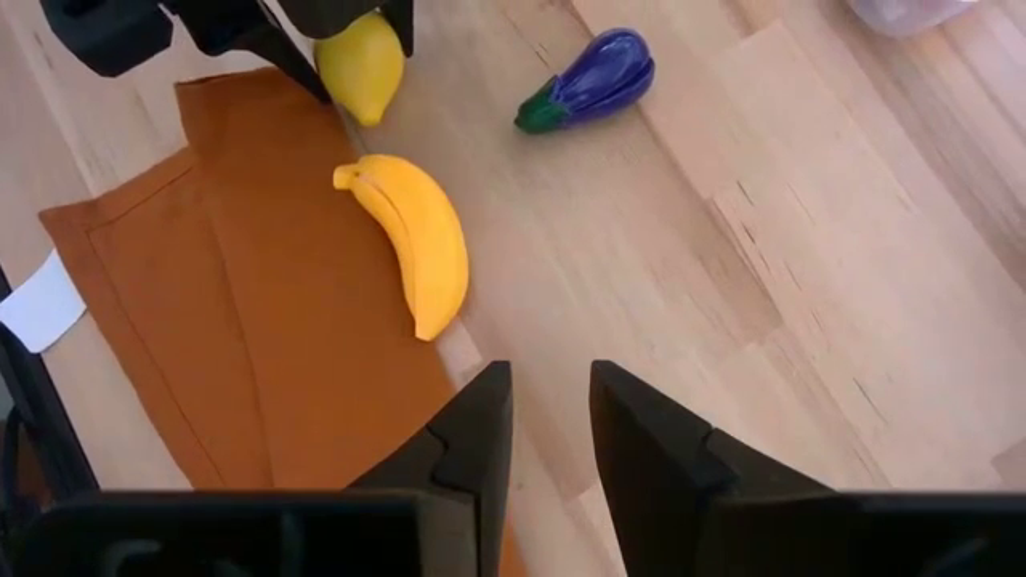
- With the photo rotated by one half turn, is the banana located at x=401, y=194 to the right or left of the eggplant?
[A] right
[B] left
- A
- Two claims: the eggplant is to the left of the banana, or the eggplant is to the right of the banana, from the camera's view. Which direction appears in the true claim: left or right?
[A] right
[B] left
- A
- If the image is split into two equal columns numbered 0 and 1 from the right, which holds the cloth located at x=233, y=270, column 1 or column 0?
[A] column 0
[B] column 1
- B
- Which side should I shove the cloth located at x=233, y=270 from, right or left, so it slides out of the frame across the closer side edge?
[A] left
[B] right
- B
